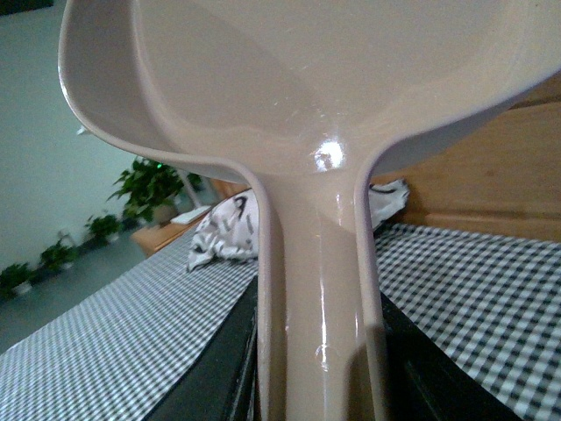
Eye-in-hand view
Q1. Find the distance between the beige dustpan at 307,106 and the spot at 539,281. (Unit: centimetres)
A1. about 52.9 cm

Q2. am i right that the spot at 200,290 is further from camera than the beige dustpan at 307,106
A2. yes

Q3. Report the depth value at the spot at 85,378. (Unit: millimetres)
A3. about 752 mm

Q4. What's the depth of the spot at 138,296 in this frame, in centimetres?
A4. about 102.6 cm

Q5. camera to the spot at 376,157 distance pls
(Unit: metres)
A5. about 0.091 m

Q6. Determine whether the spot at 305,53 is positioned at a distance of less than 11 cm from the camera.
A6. no

